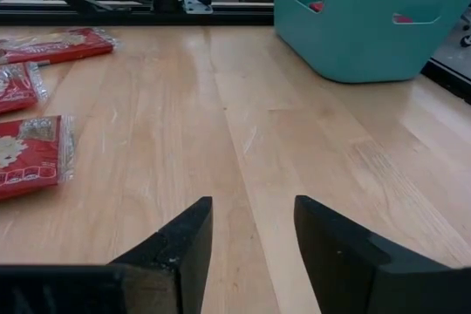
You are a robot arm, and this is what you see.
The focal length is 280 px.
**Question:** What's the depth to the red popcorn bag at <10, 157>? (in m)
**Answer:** 0.210 m.

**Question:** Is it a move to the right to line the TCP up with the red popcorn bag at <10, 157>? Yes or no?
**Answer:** No.

